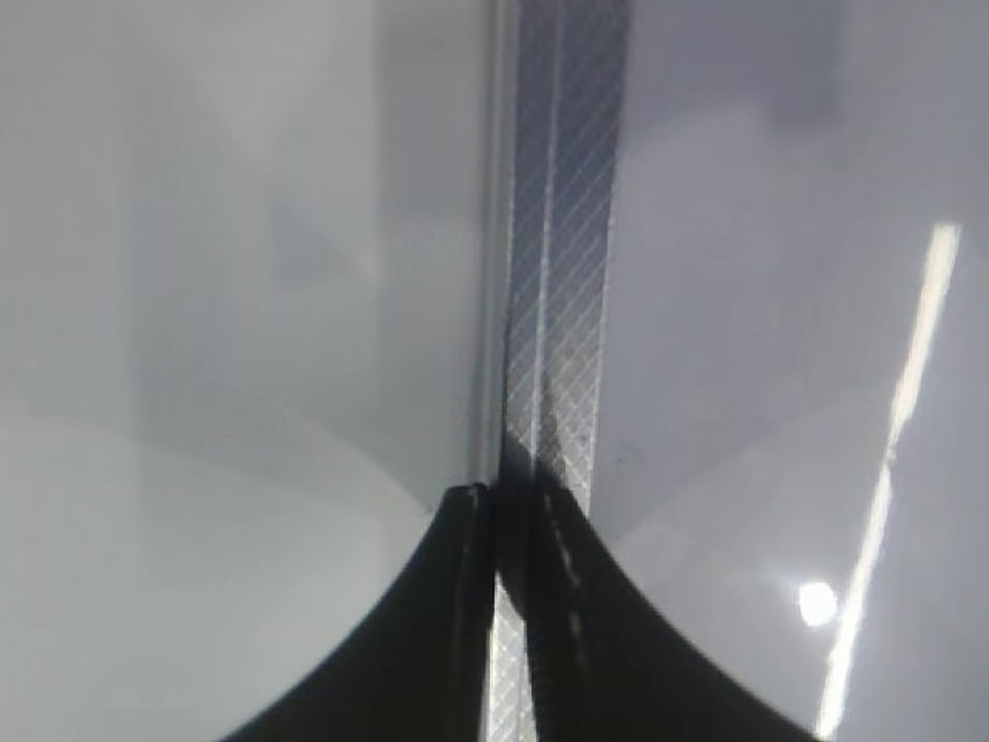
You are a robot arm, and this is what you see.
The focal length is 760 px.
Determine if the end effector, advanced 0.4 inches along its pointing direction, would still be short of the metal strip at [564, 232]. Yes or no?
Yes
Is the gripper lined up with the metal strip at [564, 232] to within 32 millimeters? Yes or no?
No
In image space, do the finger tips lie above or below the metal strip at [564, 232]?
Below
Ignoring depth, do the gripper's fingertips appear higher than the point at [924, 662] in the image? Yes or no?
Yes
